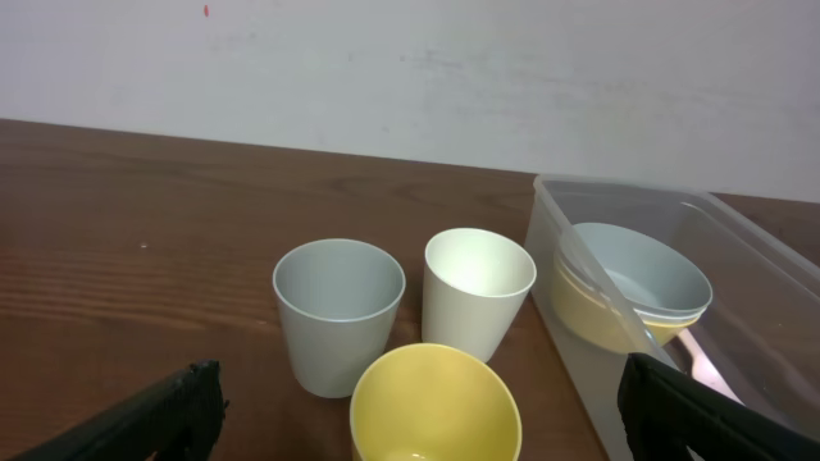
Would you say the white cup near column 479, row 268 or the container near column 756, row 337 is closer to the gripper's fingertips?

white cup

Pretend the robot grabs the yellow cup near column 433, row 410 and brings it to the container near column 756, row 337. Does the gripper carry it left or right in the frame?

right

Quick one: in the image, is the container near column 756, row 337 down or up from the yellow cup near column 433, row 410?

up

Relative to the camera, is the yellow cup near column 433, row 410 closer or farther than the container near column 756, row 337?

closer

